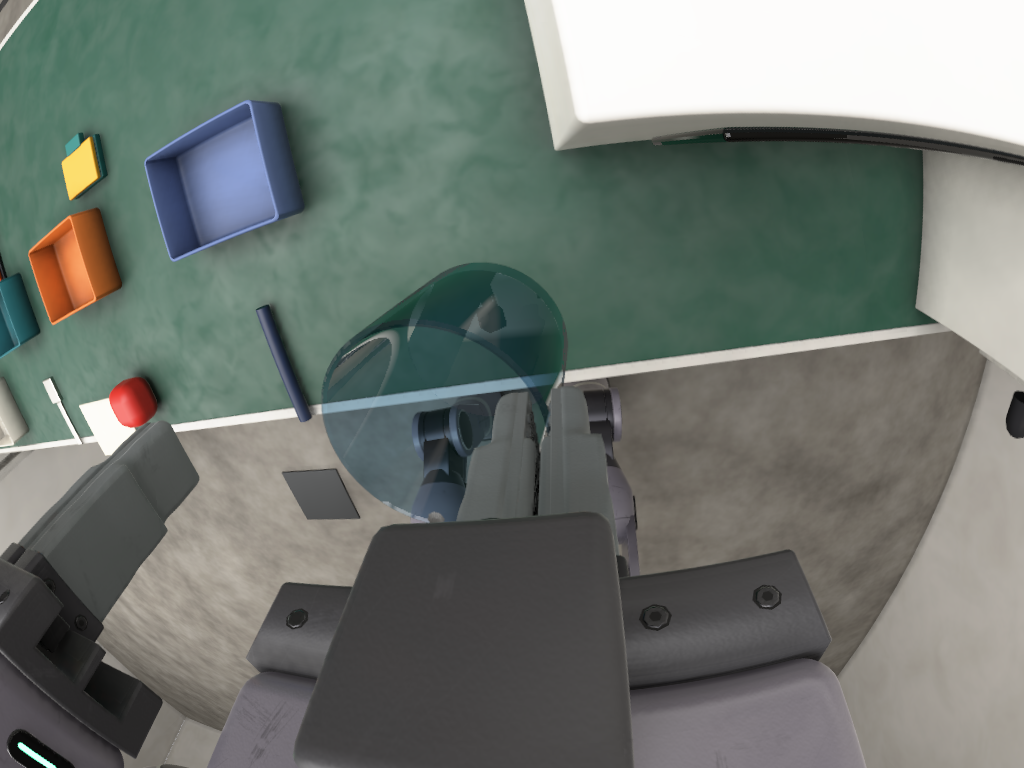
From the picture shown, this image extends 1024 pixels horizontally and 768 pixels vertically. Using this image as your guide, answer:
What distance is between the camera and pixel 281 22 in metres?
0.26

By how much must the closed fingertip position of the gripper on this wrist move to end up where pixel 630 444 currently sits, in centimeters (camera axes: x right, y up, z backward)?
(36.8, -18.0, -128.1)

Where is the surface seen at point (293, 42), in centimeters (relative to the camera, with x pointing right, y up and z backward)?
(-17.5, 27.4, -27.0)

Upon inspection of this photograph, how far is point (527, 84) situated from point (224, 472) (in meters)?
1.95

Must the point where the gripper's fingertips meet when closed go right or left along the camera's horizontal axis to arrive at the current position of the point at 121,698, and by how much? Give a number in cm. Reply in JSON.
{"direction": "left", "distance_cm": 10.7}

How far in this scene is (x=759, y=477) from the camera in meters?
1.47

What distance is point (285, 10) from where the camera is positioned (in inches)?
10.04

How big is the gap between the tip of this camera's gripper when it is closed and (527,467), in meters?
0.04

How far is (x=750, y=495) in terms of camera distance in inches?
59.47

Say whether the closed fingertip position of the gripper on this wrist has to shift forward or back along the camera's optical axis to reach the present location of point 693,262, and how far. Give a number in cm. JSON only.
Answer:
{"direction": "forward", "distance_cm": 18.0}

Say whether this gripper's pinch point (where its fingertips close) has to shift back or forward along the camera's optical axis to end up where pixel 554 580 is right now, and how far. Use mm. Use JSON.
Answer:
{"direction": "back", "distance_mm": 112}

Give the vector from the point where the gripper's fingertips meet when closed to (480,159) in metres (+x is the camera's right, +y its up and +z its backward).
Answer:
(-0.035, 0.180, -0.157)

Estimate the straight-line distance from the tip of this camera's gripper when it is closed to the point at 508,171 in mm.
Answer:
234

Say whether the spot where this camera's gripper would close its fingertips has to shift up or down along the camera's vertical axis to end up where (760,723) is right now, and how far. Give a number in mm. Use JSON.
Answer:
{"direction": "down", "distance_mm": 28}

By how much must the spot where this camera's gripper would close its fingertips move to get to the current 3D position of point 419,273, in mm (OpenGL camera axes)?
(-86, 103, -202)

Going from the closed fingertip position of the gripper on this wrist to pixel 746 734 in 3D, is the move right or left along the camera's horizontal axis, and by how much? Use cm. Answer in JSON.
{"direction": "right", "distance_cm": 1.7}

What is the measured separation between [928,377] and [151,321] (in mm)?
2111

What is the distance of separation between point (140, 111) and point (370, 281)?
31.4 cm

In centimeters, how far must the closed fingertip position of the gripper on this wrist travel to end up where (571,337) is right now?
22.8

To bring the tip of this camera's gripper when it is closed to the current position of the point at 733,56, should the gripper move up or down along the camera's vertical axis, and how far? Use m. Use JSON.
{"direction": "up", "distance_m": 0.064}
